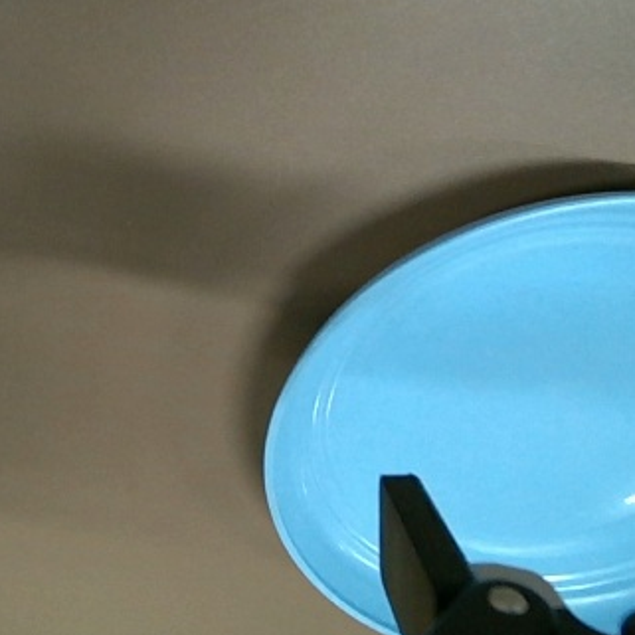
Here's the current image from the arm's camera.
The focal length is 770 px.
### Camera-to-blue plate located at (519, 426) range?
approximately 258 millimetres

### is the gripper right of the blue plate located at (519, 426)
no

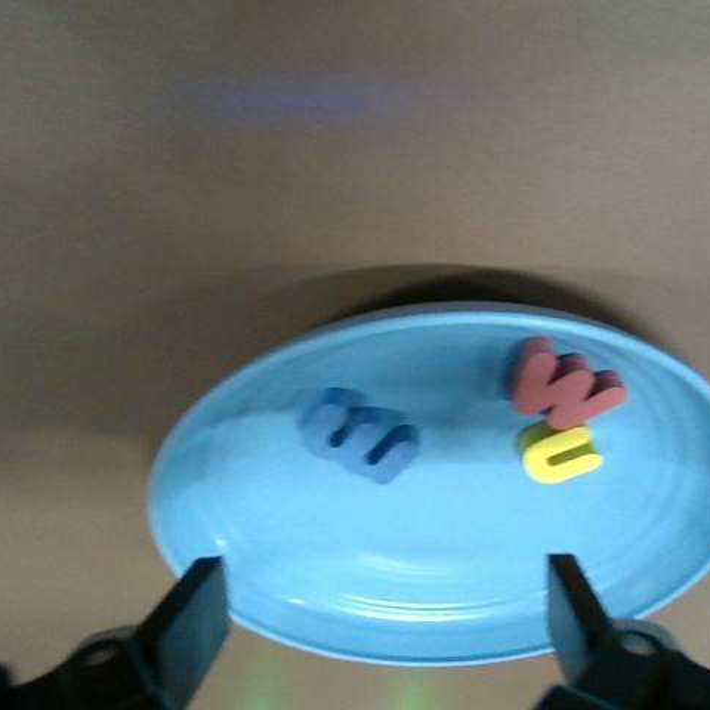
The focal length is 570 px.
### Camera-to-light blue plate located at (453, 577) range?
approximately 245 millimetres

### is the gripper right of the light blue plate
no

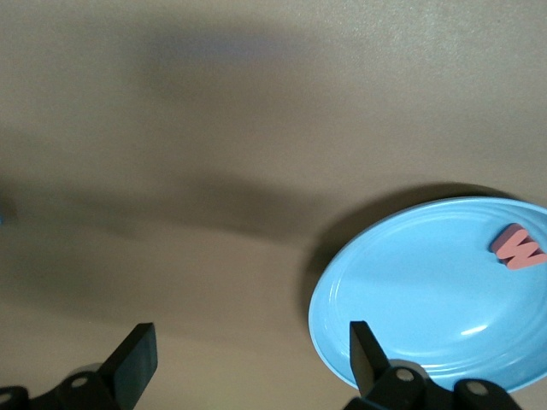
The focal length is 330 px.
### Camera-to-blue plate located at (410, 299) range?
approximately 253 millimetres

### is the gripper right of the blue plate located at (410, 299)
no

